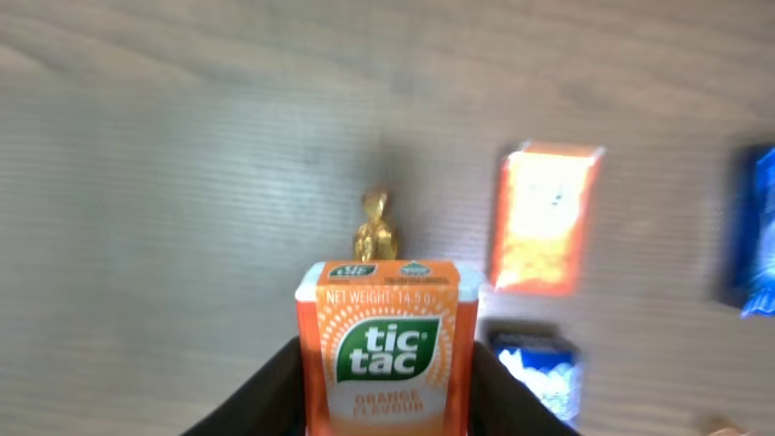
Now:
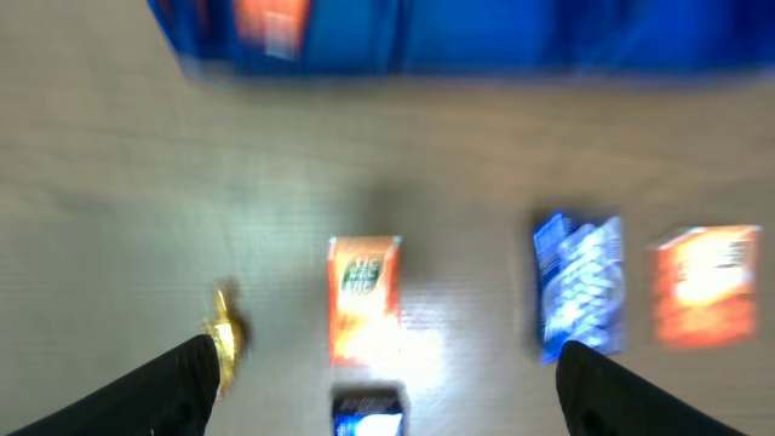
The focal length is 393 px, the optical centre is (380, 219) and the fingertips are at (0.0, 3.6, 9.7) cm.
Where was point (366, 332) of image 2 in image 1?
[540, 258]
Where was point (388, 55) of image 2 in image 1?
out of view
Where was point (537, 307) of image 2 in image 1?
[741, 249]
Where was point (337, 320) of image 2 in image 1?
[504, 242]
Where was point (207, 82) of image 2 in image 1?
out of view
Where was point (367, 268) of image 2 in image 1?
[550, 191]
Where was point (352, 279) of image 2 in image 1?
[530, 201]
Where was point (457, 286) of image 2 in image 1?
[645, 219]
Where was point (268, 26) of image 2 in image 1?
out of view
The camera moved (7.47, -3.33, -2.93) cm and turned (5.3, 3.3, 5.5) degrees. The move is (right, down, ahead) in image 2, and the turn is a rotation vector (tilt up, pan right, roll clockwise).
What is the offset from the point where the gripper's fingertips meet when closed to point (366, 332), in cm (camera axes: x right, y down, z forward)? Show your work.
Match in image 1: (540, 258)
Lens distortion: small
Corrected for the turn = (540, 258) rotated by (-5.3, -3.3, -5.5) degrees = (521, 279)
Disparity in x = 521 - 366 = 155 px
Pixels from centre = 521 - 380 = 141 px
Depth = (focal length * move right - pixels from centre * move ahead) / disparity = (393 * 7.47 - 141 * (-2.93)) / 155 = (2935.71 - (-413.13)) / 155 = 3348.84 / 155 = 21.6 cm
Right of the camera = (x - centre x) * depth / focal length = (366 - 380) * 21.6 / 393 = -0.8 cm
Down from the camera = (y - centre y) * depth / focal length = (332 - 219) * 21.6 / 393 = 6.2 cm
From the fingertips = (right, down, depth) - fingertips = (-0.8, 6.2, 21.6) - (0.0, 3.6, 9.7) = (-0.8, 2.6, 11.9) cm
If I closed now, would that point be between the fingertips? no
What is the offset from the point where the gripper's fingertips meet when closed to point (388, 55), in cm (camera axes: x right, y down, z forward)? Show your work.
Match in image 1: out of view, so can't triangulate
Depth by eye ~ 21.9 cm
Right of the camera = (x - centre x) * depth / focal length = (388 - 380) * 21.9 / 393 = 0.4 cm
Down from the camera = (y - centre y) * depth / focal length = (55 - 219) * 21.9 / 393 = -9.1 cm
From the fingertips = (right, down, depth) - fingertips = (0.4, -9.1, 21.9) - (0.0, 3.6, 9.7) = (0.4, -12.7, 12.2) cm
If I closed now, would that point be between the fingertips? no
